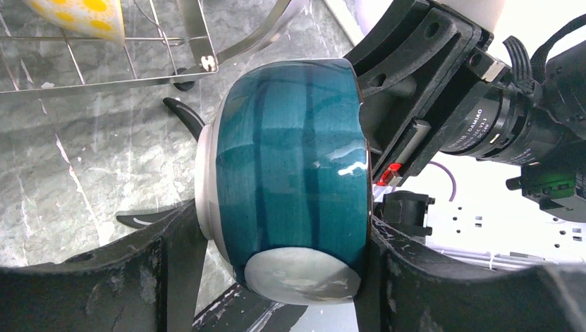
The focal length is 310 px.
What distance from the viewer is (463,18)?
5.72 inches

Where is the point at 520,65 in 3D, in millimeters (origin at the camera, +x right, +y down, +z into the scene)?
(132, -59, 176)

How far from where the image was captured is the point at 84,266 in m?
0.065

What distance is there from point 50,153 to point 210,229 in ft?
0.674

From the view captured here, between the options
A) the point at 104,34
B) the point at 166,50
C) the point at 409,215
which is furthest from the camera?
the point at 409,215

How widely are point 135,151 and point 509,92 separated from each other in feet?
0.978

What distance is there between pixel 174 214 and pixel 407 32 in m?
0.150

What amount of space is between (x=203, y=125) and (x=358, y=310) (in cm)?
27.0

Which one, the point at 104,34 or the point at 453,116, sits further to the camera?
the point at 104,34

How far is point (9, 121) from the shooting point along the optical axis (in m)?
0.219

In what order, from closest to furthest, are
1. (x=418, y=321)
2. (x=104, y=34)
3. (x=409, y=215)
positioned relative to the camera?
(x=418, y=321) < (x=104, y=34) < (x=409, y=215)

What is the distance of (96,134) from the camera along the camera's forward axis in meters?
0.262

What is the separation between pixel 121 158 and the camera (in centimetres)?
27.6

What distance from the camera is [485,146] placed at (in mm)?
191

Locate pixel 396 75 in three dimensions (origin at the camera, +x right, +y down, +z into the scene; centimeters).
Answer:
(5.1, -4.5, 15.0)

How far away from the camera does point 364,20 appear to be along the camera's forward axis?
69.1 cm

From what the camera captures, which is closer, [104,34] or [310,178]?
[310,178]

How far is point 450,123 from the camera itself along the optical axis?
16.1 centimetres

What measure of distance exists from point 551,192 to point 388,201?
10.84 inches

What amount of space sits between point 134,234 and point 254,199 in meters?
0.040

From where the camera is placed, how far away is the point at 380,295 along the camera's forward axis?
0.285ft

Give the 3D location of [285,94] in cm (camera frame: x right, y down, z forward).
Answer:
(-0.2, -2.4, 10.2)

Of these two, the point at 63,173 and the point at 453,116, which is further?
the point at 63,173
